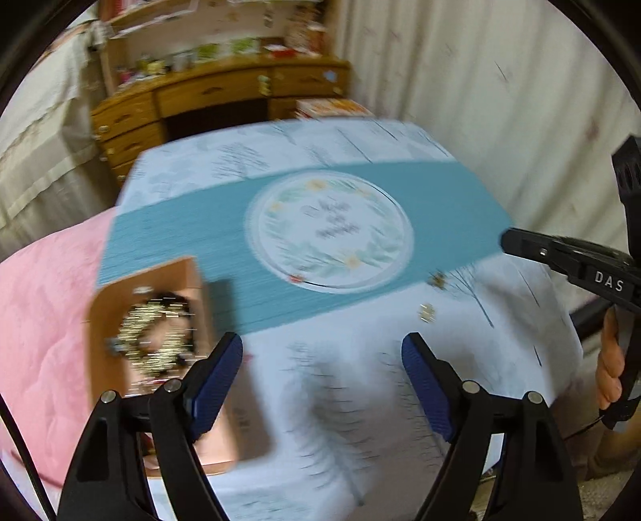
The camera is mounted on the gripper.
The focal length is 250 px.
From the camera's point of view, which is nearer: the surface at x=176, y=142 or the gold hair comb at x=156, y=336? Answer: gold hair comb at x=156, y=336
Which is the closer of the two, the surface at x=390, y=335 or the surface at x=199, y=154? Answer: surface at x=390, y=335
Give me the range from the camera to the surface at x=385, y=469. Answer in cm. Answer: 15.3
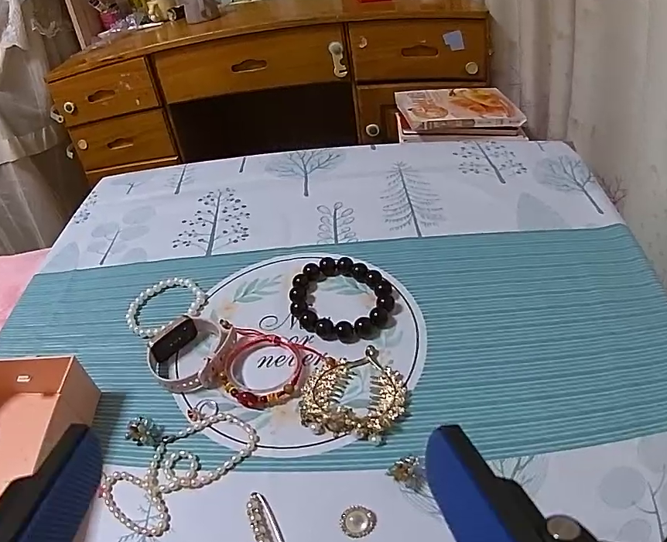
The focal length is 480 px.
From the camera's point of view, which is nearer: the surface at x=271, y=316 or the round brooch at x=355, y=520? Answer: round brooch at x=355, y=520
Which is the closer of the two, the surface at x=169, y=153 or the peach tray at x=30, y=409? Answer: peach tray at x=30, y=409
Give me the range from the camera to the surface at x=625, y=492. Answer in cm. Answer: 24.2
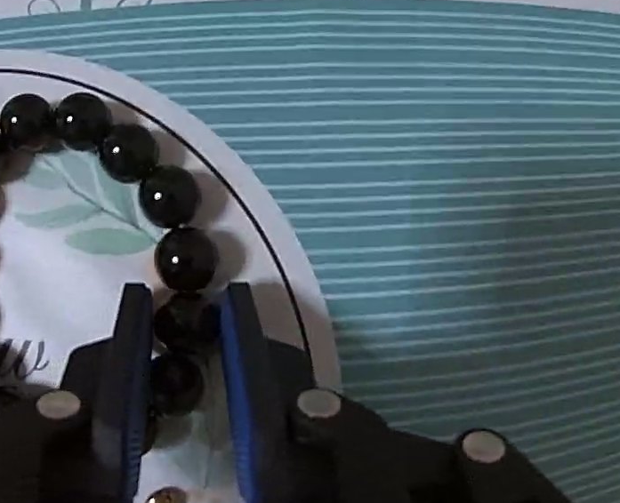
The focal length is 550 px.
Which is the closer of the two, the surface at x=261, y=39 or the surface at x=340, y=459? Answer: surface at x=340, y=459
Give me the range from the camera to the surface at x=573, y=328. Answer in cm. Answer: 14.3
